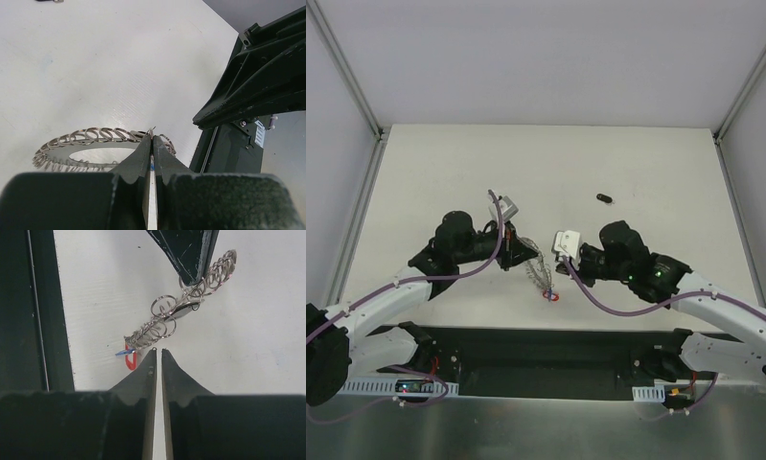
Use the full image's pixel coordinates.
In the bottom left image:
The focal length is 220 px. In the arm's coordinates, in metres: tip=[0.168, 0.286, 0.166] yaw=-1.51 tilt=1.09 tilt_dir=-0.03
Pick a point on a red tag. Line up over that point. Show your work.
Red tag: pixel (129, 358)
Going straight down, the gripper lands at: (141, 364)
Offset right in the image: about -0.017 m
Offset up in the image: about 0.008 m
Image right, in the arm's axes = (cos(yaw), sin(yaw)) = (cos(-1.51), sin(-1.51)) = (0.061, -0.998)
Image up, in the arm's axes = (-sin(yaw), cos(yaw)) = (0.998, 0.061)
Move = offset right * image right + offset up * image up = -0.017 * (0.061, -0.998) + 0.008 * (0.998, 0.061) = (0.007, 0.017) m
Target = tip + move = (0.168, 0.286) + (0.007, 0.017) = (0.175, 0.303) m
Distance to move = sqrt(0.007^2 + 0.017^2) = 0.018 m
Lined up to begin with (within 0.02 m)? 0.018 < 0.02, so yes
